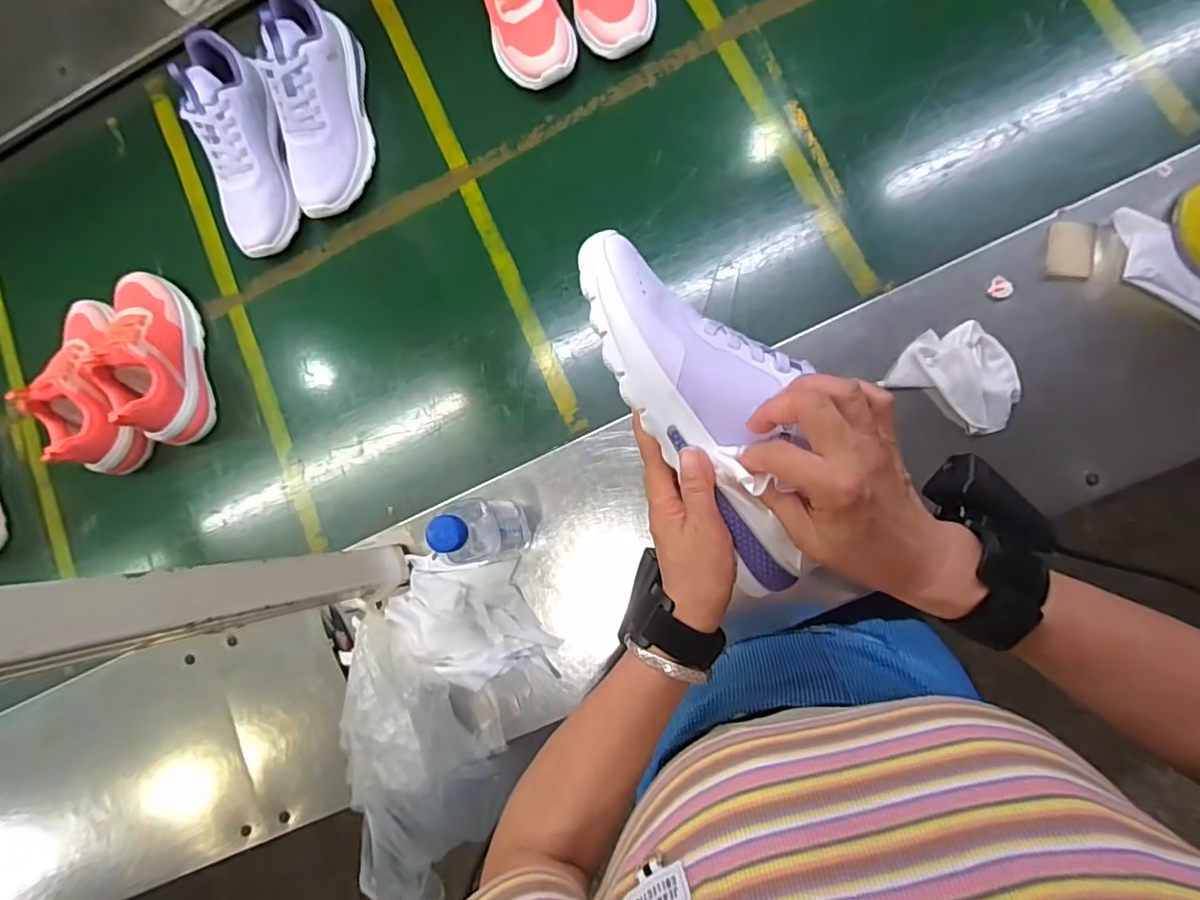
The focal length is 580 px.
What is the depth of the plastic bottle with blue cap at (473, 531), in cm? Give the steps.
Opposite edges: (424, 537), (534, 524)
True size across the line of sight: about 11.0 cm
Size in the image = sqrt((534 - 424)^2 + (537 - 524)^2) = 111 px
Distance from the camera = focal length * true size / size in the image = 580 * 11.0 / 111 = 57.5 cm
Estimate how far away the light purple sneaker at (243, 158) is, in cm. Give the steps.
Opposite edges: (193, 30), (286, 248)
True size across the line of sight: about 29.5 cm
Size in the image = sqrt((286 - 193)^2 + (248 - 30)^2) = 237 px
Distance from the camera = focal length * true size / size in the image = 580 * 29.5 / 237 = 72.2 cm
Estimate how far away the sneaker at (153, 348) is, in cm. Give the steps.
Opposite edges: (152, 273), (152, 440)
True size across the line of sight: about 21.0 cm
Size in the image = 440 - 273 = 167 px
Distance from the camera = focal length * true size / size in the image = 580 * 21.0 / 167 = 72.9 cm
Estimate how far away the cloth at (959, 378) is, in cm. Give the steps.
Opposite edges: (910, 343), (1017, 402)
True size across the line of sight: about 12.1 cm
Size in the image = sqrt((1017 - 910)^2 + (402 - 343)^2) = 122 px
Distance from the camera = focal length * true size / size in the image = 580 * 12.1 / 122 = 57.5 cm
